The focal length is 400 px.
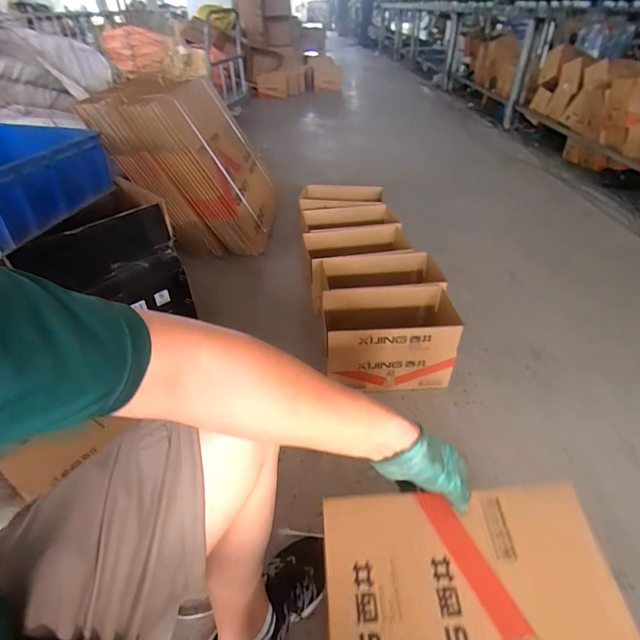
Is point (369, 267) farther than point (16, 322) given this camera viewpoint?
Yes

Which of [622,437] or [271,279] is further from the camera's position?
[271,279]

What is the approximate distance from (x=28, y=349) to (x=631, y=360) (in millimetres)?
1317

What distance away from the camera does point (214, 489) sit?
0.43 m

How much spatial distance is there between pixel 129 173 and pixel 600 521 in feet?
5.35

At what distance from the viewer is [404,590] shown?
0.43 metres

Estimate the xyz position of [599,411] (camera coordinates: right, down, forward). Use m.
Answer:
(0.689, 0.224, 0.976)

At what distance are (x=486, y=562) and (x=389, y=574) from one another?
0.11 metres

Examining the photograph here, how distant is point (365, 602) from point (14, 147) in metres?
1.14

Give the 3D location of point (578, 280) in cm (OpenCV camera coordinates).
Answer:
(86.0, -13.0, 131.9)

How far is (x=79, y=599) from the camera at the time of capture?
0.34m

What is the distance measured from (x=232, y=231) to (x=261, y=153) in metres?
1.42

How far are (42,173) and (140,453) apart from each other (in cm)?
68.0

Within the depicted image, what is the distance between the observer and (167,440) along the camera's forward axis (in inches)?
16.44

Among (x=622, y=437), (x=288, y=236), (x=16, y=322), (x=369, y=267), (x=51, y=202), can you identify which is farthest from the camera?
(x=288, y=236)

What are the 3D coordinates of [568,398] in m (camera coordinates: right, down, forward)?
(0.639, 0.203, 1.021)

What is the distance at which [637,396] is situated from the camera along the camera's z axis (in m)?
0.99

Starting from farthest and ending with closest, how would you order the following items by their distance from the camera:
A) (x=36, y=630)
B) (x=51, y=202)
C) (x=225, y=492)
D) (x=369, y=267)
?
(x=369, y=267), (x=51, y=202), (x=225, y=492), (x=36, y=630)

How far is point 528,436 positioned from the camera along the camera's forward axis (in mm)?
960

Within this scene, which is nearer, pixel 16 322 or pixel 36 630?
pixel 16 322

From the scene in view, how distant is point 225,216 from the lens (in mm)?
1543

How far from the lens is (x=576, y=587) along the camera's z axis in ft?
1.36

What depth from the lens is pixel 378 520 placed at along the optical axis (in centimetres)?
46.9
